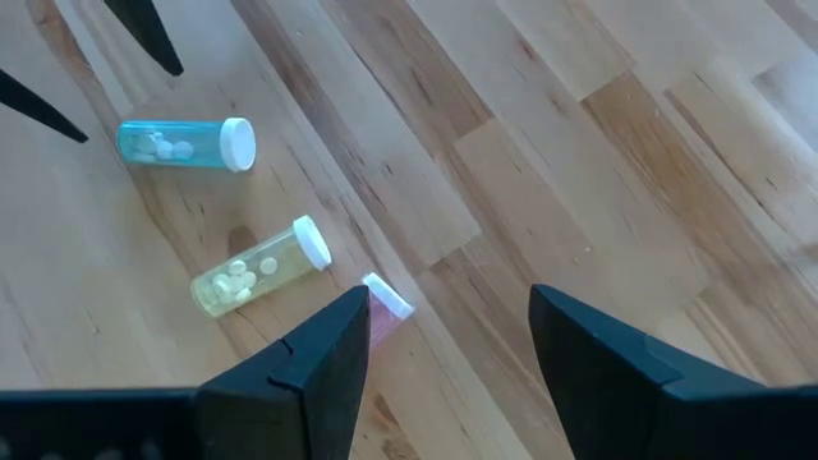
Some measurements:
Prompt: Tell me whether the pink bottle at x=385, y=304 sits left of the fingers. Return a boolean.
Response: True

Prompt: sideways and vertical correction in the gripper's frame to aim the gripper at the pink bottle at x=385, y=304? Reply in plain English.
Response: The sideways and vertical offset from the gripper's axis to the pink bottle at x=385, y=304 is 26 mm left and 49 mm down.

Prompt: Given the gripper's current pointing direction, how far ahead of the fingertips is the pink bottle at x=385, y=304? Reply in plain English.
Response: The forward distance from the fingertips along the gripper's pointing direction to the pink bottle at x=385, y=304 is 80 mm.

